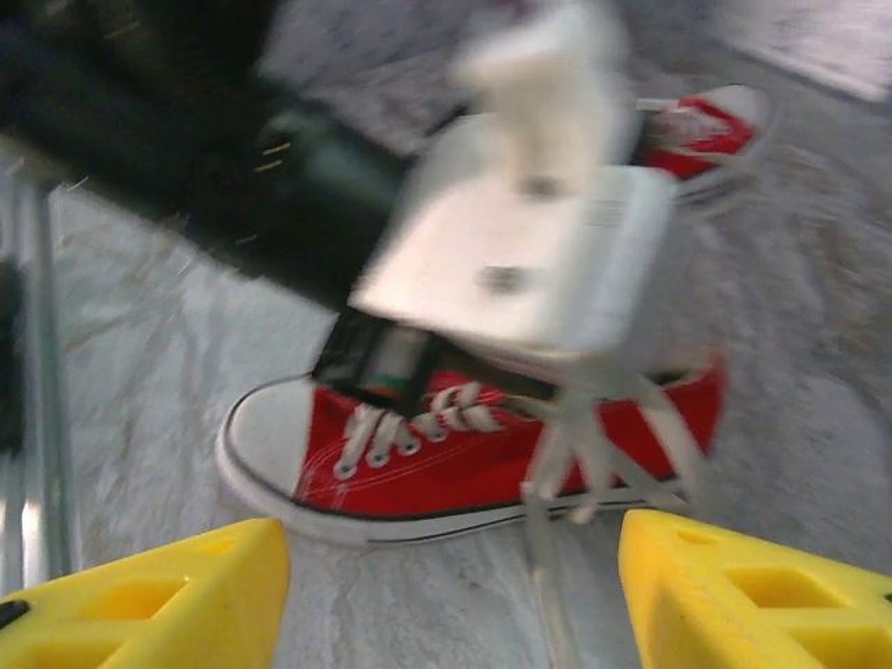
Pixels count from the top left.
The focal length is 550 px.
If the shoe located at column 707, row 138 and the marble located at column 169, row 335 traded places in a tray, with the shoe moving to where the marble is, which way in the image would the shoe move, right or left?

left

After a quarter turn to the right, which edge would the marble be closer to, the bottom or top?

top

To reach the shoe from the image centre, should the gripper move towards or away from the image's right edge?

towards

